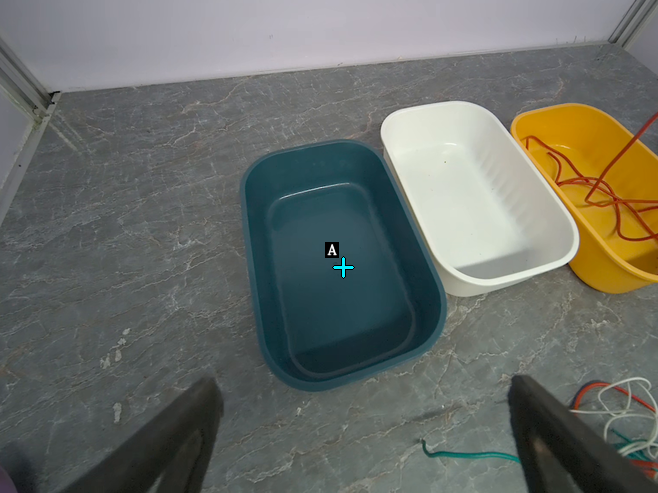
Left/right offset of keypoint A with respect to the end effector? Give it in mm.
left 14mm
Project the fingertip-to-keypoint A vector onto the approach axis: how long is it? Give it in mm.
around 221mm
